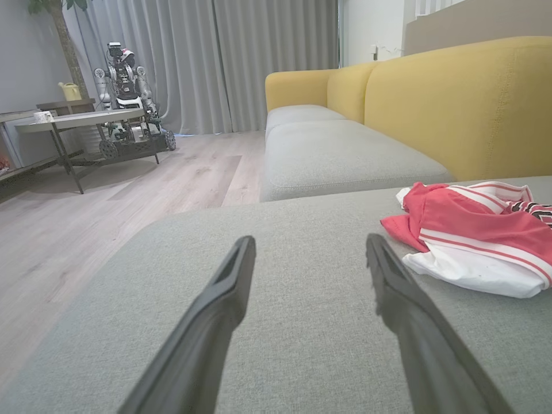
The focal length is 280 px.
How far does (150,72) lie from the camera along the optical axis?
3746 millimetres

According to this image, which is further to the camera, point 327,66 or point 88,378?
point 327,66

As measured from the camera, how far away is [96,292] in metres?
0.382

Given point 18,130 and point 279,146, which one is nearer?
point 279,146

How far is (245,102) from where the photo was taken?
387.6 centimetres

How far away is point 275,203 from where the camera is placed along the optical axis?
0.561 meters

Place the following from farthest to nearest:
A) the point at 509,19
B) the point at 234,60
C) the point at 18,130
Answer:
the point at 234,60
the point at 18,130
the point at 509,19

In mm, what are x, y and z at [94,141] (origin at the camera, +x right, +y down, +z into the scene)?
(-1881, -676, 3126)

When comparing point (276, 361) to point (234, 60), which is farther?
point (234, 60)

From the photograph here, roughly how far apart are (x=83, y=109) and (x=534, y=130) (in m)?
3.389

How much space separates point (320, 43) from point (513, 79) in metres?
3.451

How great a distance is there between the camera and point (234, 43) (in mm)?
3616

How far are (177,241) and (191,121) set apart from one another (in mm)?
3839

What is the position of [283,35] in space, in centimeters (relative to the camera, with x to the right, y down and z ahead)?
(10.1, -214.3, 357.0)

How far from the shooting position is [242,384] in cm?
23.4

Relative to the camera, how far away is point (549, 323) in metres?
0.233

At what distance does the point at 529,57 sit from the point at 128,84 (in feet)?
9.883

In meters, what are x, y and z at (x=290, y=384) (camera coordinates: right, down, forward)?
(0.012, 0.150, 0.228)

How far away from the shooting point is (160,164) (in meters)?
2.571

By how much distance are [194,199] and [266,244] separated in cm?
139.4

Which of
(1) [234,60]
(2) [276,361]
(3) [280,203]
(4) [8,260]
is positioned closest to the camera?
(2) [276,361]

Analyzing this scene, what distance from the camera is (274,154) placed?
41.76 inches

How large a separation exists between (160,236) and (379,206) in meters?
0.380
